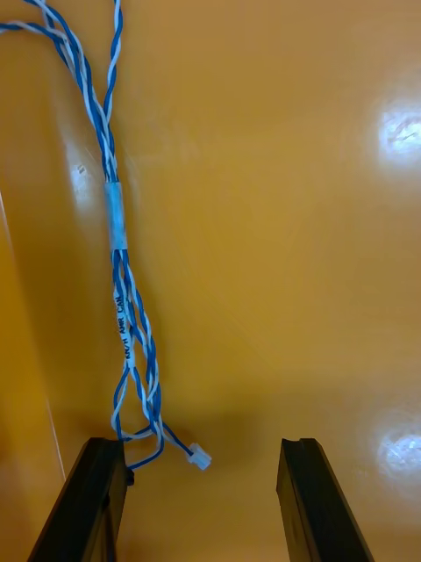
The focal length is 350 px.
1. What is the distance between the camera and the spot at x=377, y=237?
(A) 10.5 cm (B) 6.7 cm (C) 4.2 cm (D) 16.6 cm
(A)
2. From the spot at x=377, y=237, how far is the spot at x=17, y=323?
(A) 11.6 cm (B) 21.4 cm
(A)
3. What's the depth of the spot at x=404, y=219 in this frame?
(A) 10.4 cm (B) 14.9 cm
(A)
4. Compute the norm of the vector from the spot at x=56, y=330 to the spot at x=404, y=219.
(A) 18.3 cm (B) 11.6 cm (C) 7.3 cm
(B)
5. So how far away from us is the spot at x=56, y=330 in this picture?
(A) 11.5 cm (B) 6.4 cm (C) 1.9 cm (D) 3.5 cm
(A)
